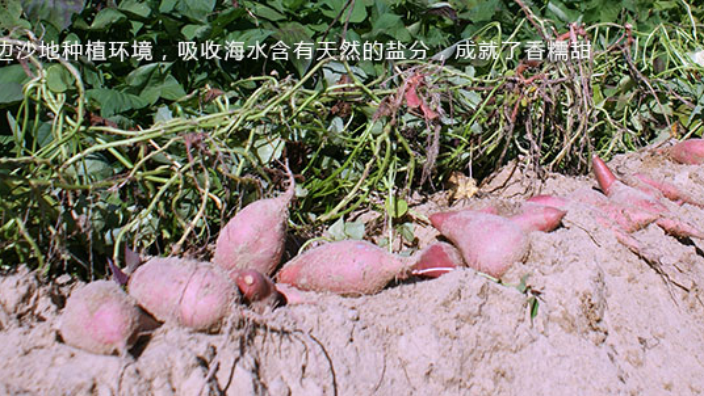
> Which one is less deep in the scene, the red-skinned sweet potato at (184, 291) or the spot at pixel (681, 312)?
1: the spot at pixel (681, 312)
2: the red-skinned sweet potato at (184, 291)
2
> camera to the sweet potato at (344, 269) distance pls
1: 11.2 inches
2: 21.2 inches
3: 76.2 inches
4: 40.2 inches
4
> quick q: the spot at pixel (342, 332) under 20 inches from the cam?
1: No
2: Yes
1
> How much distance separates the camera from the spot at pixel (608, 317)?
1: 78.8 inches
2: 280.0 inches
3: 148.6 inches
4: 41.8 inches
4
